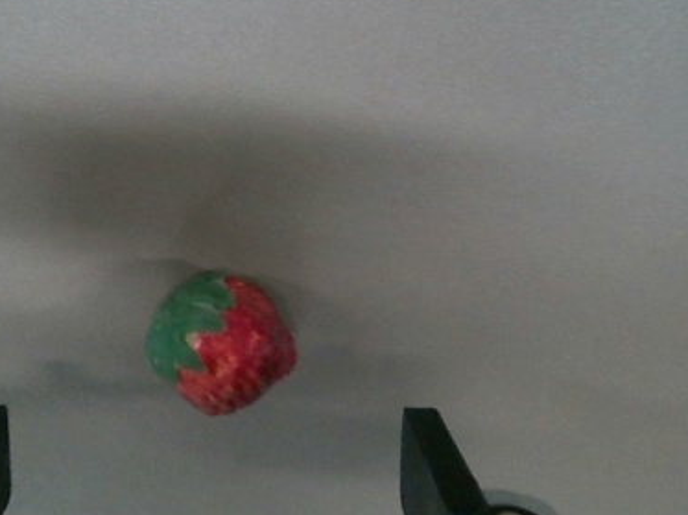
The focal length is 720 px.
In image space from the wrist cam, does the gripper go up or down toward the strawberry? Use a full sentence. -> To point right at the strawberry, the image-frame shift for the gripper is up.
